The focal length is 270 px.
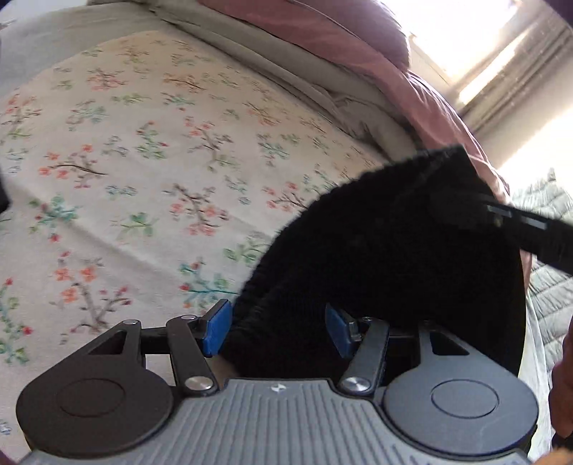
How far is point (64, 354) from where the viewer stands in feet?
0.338

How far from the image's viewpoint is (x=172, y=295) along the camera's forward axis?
0.524 feet

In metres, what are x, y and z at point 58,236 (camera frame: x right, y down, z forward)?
(-0.144, -0.005, 0.130)

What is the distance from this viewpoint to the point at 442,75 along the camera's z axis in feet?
5.180

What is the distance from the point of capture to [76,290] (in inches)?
4.89

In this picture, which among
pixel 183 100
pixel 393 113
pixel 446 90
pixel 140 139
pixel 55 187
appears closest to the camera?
pixel 55 187

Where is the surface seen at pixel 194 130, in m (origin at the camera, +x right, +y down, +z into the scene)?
(-0.086, -0.117, 0.245)

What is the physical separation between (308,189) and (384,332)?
0.748 ft

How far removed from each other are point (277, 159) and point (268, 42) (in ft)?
1.005

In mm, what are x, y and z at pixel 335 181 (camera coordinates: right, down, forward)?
(73, -81, 336)

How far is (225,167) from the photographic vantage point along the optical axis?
0.796 ft

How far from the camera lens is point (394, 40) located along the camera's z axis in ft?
1.320

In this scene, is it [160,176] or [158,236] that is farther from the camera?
[160,176]

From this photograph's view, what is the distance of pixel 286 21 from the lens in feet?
1.250

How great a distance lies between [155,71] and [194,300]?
293mm

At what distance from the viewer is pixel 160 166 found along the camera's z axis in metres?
0.204

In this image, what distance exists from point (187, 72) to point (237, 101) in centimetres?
8.6

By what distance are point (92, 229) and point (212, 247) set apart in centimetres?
9.0

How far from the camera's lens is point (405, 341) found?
0.085m

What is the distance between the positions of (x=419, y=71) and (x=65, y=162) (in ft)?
7.861

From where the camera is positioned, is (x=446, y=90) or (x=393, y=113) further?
(x=446, y=90)

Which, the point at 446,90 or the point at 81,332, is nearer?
the point at 81,332

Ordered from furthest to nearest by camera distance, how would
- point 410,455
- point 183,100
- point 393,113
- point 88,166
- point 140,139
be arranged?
point 393,113
point 183,100
point 140,139
point 88,166
point 410,455
